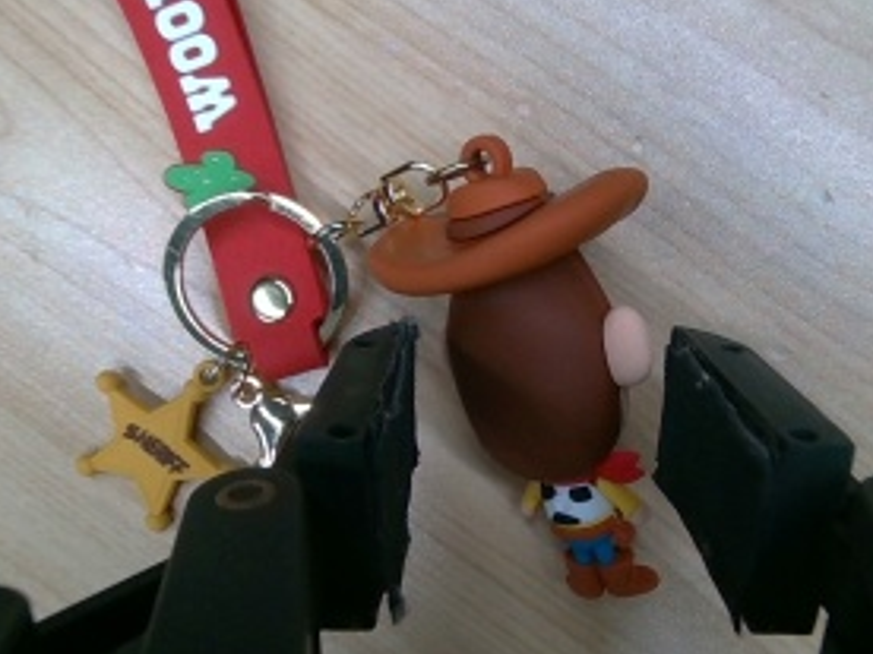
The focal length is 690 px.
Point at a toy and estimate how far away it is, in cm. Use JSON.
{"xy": [545, 349], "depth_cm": 8.3}
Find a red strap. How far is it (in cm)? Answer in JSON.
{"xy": [185, 14], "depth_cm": 11.0}
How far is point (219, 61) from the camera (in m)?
0.111
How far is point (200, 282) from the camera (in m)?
0.122
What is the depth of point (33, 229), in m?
0.122
